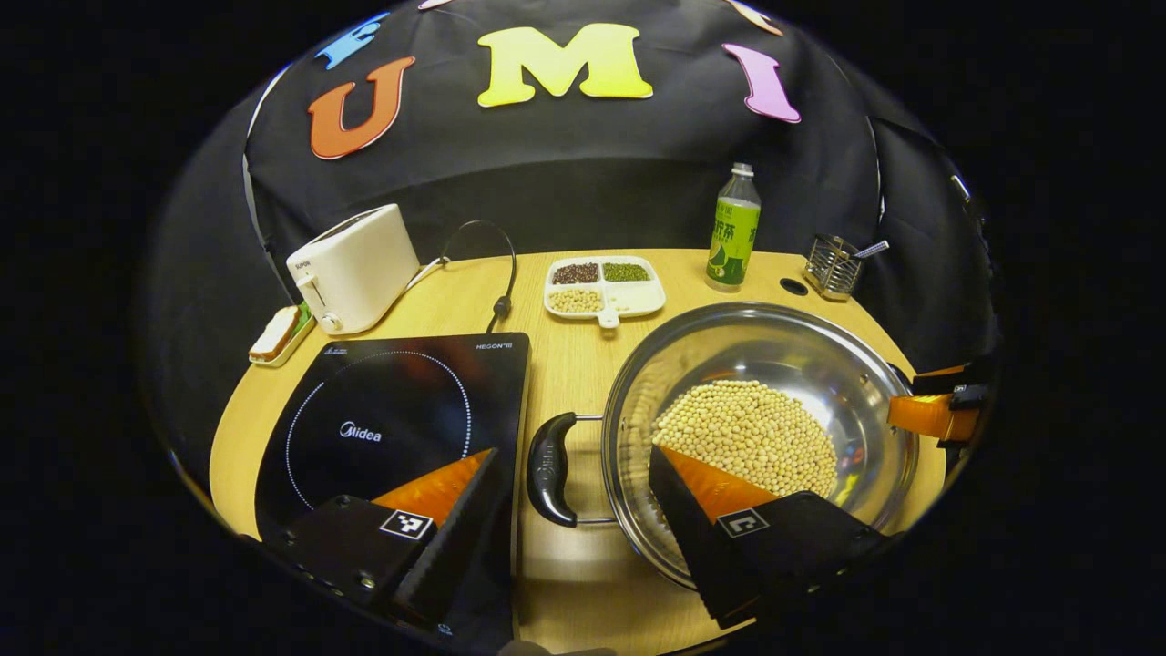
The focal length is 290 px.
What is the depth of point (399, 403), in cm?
19.7
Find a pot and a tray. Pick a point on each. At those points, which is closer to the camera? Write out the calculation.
Pot: at (762, 343), depth ≈ 22.3 cm
Tray: at (633, 299), depth ≈ 34.6 cm
Comparison: 22.3 < 34.6
Answer: pot
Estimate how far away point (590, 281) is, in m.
0.393
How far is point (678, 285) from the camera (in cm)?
38.6
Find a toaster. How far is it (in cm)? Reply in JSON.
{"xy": [353, 267], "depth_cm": 29.4}
